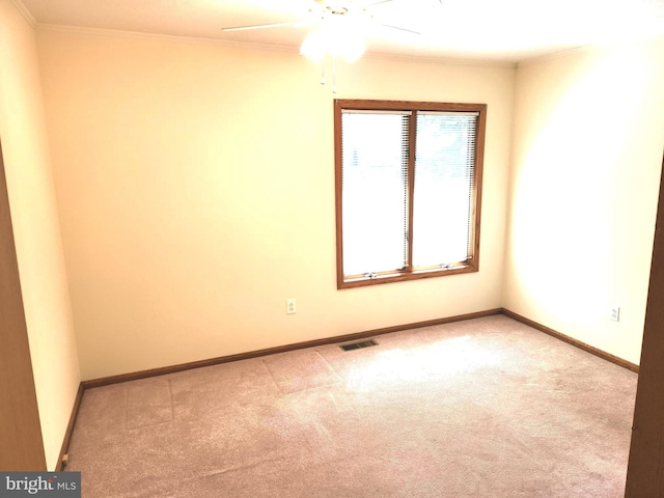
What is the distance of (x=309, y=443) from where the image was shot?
7.87 feet

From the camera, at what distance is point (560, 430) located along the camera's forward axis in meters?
2.48

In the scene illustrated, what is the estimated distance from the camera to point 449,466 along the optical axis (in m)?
2.20

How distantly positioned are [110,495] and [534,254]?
3645 mm

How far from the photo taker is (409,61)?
360 centimetres

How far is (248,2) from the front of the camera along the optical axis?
2271mm

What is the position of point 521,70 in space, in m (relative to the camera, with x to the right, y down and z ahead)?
(1.71, -1.62, 3.92)

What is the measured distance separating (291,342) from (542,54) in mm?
3155

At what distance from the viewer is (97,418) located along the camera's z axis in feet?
8.79

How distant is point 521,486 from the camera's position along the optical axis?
2.05 meters

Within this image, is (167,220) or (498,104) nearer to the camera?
(167,220)

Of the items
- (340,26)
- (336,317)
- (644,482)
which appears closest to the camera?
(644,482)

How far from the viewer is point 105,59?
277 cm

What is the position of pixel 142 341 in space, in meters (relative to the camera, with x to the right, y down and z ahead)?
(-1.38, 0.67, 3.16)

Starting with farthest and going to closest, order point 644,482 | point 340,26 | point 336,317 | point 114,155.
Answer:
1. point 336,317
2. point 114,155
3. point 340,26
4. point 644,482

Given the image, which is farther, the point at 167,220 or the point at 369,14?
the point at 167,220

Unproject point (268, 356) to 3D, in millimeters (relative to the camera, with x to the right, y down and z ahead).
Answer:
(-517, 869, 3520)

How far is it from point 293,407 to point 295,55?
250 centimetres

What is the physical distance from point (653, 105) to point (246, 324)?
329 cm

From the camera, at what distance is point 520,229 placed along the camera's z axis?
410 cm

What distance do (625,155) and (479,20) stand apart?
1.49 meters

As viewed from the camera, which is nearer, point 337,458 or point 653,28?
point 337,458

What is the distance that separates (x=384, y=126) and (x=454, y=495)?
2.73 metres
